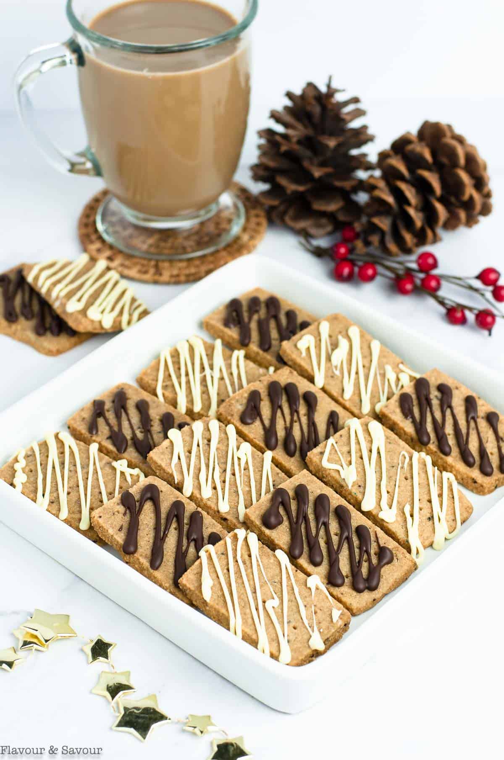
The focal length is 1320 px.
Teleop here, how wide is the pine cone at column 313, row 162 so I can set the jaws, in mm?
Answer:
62 mm
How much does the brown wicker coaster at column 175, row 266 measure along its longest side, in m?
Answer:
0.096 m
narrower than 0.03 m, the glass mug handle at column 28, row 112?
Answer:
No
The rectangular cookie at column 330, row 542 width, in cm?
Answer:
3.4 cm
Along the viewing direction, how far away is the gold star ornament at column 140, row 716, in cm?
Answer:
53.1 cm
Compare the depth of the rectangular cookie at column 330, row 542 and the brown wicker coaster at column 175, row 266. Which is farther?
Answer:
The brown wicker coaster
